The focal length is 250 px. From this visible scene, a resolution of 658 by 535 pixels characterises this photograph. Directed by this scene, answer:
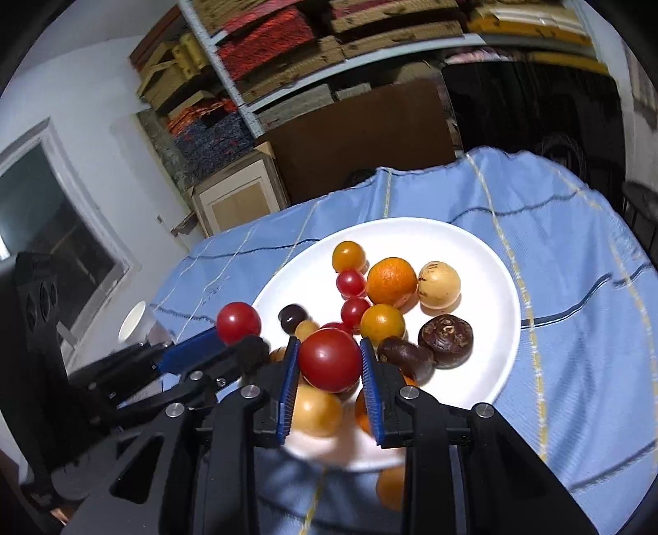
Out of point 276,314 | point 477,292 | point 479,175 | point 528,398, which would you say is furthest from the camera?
point 479,175

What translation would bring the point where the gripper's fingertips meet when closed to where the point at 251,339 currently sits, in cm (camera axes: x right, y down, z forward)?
(-4.7, -0.3, 0.8)

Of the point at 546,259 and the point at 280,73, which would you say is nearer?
the point at 546,259

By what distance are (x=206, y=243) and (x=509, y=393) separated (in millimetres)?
692

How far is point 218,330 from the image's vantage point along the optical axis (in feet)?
0.48

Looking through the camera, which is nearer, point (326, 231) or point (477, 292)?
point (477, 292)

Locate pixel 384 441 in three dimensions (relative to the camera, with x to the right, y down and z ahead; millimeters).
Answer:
(16, 49, 65)

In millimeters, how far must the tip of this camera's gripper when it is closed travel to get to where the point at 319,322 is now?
130

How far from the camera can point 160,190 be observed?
4.004ft

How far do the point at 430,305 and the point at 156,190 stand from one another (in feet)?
5.28

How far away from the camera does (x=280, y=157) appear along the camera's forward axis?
3.704ft

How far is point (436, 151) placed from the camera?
940mm

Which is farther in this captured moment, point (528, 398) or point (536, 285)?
point (536, 285)

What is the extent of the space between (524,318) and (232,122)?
4.915ft

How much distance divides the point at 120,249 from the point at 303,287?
1.35 meters

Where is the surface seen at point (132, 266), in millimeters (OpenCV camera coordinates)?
(-1098, -79, 1084)

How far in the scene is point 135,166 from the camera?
1.04 m

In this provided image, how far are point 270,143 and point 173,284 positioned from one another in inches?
35.52

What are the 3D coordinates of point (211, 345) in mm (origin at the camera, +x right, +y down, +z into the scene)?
(-78, 43, 149)

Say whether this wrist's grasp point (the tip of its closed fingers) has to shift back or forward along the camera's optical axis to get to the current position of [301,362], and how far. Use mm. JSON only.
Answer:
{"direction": "back", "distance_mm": 19}

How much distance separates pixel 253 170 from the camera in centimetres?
116.6

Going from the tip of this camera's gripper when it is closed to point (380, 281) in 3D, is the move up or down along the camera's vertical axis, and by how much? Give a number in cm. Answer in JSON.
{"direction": "up", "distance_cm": 3.5}

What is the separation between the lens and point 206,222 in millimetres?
1426

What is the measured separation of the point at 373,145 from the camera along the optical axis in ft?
3.28

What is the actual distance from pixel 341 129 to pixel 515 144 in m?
0.77

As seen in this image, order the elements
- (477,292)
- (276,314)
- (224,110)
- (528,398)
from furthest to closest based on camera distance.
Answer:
(224,110)
(276,314)
(477,292)
(528,398)

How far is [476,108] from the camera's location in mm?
693
